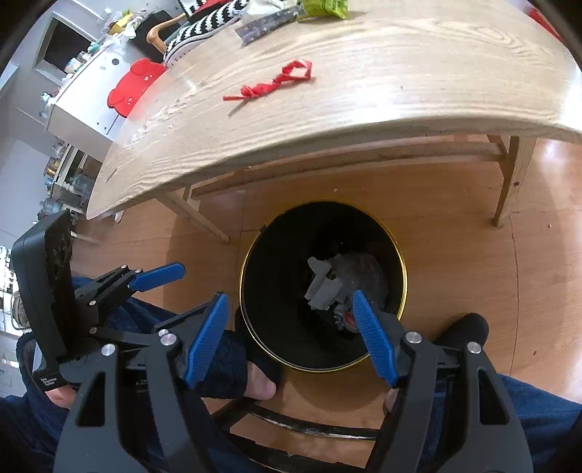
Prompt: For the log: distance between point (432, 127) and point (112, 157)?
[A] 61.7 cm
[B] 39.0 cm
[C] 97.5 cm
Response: A

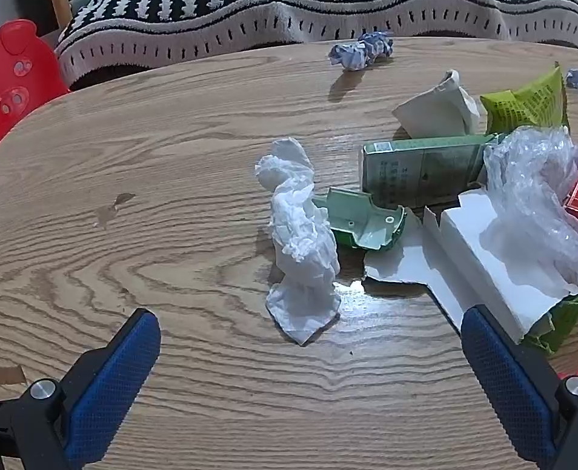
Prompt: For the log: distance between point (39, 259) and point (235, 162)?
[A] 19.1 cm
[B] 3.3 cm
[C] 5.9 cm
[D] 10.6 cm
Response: A

